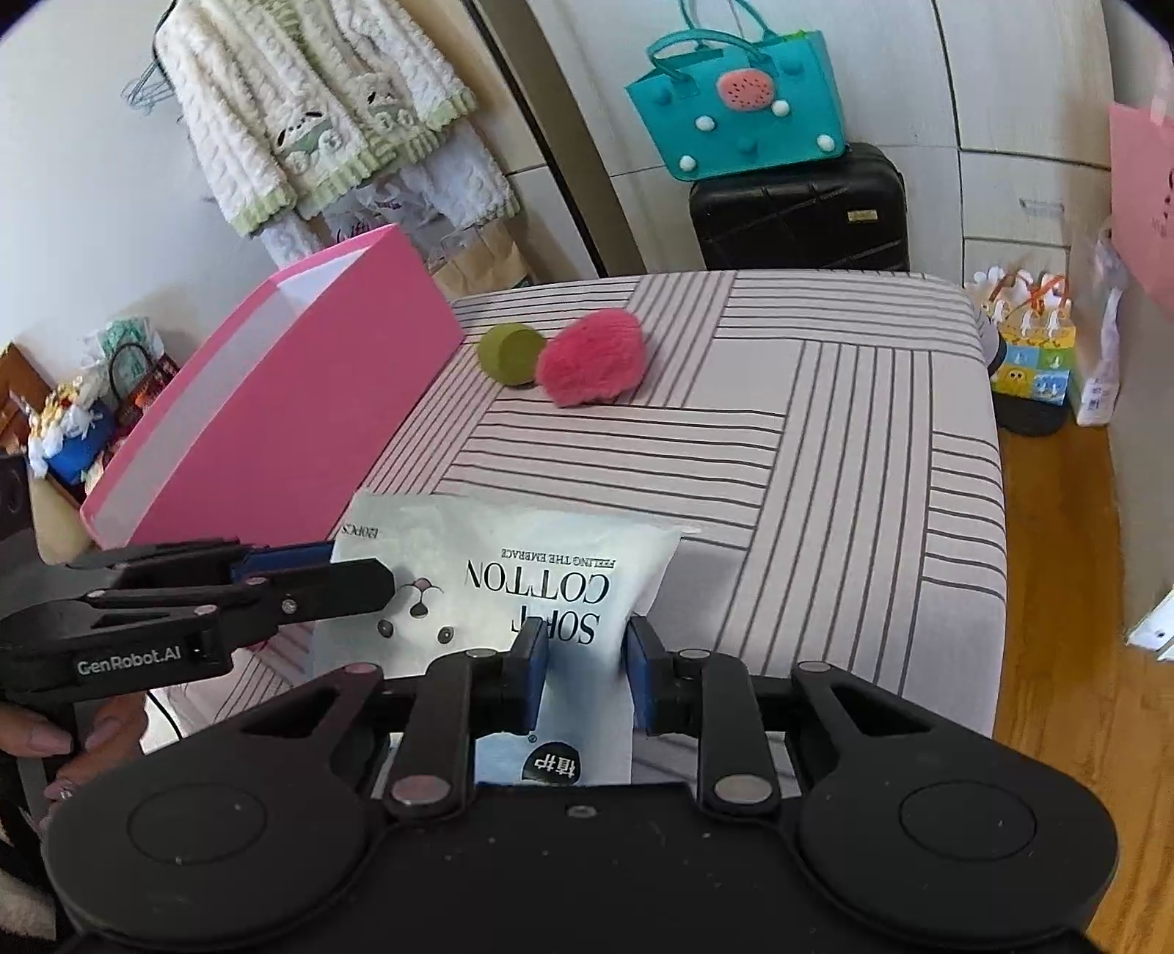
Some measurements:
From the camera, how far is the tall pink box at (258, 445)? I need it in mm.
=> Its depth is about 270 millimeters.
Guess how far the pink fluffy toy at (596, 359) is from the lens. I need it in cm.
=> Looks like 27.4 centimeters.
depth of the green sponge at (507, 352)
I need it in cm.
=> About 31.3 centimeters from the camera.
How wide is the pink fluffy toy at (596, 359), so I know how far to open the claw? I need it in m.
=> I'd say 0.060 meters.
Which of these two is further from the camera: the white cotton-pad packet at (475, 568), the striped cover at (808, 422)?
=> The striped cover is the more distant one.
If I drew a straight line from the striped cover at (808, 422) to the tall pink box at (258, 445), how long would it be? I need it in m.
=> About 0.289 meters.
